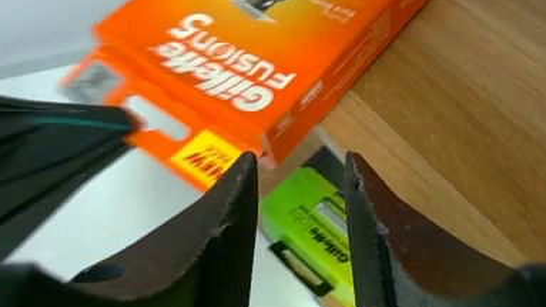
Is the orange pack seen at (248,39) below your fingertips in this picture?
No.
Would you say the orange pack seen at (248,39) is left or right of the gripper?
Easy: left.
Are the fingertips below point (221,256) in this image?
No.
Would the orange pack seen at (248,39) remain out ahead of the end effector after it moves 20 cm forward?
no
